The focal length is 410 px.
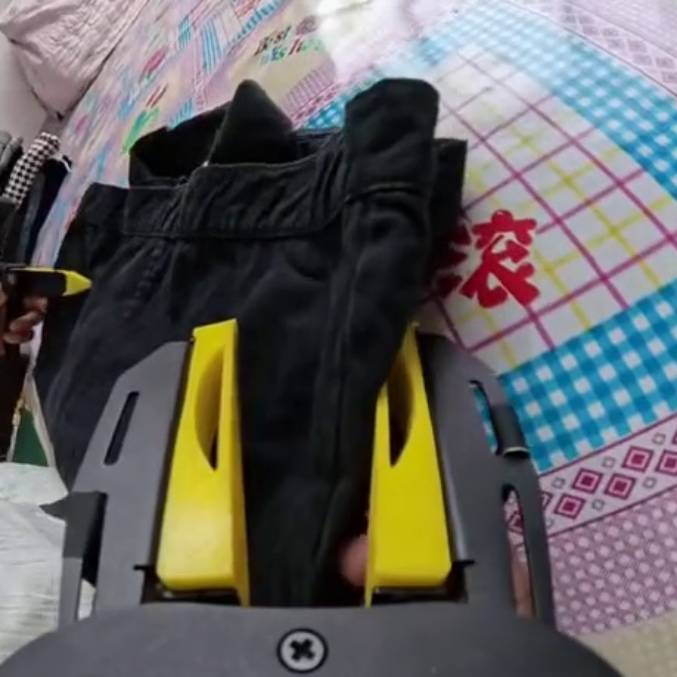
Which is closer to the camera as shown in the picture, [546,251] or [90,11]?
[546,251]

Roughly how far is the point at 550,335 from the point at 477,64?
0.620 feet

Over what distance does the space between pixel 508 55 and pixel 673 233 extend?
15.8cm

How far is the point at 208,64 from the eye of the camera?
1.861 feet

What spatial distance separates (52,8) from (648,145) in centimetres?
246.6

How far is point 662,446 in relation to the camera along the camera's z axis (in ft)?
0.420

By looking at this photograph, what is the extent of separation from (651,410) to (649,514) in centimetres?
3.9

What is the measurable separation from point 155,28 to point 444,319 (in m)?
1.457

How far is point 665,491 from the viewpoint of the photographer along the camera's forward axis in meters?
0.122

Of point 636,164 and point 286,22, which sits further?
point 286,22

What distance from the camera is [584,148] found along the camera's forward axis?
0.176m

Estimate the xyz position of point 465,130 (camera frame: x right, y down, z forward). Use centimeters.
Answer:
(7.6, -12.3, 22.4)

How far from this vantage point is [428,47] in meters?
0.264

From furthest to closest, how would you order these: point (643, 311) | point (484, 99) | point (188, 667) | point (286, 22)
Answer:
point (286, 22), point (484, 99), point (643, 311), point (188, 667)

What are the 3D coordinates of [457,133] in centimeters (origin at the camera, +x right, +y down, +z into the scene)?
(7.3, -12.2, 22.7)

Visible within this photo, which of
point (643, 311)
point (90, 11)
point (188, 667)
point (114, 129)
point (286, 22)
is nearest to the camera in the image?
point (188, 667)

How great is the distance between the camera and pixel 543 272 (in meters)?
0.177

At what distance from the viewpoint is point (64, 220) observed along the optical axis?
2.928 feet

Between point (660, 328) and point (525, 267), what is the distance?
6.7cm

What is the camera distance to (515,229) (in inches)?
7.51

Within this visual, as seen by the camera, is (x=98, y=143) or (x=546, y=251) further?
(x=98, y=143)

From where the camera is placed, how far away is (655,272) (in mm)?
145

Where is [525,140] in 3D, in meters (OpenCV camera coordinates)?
(0.102, -0.106, 0.198)
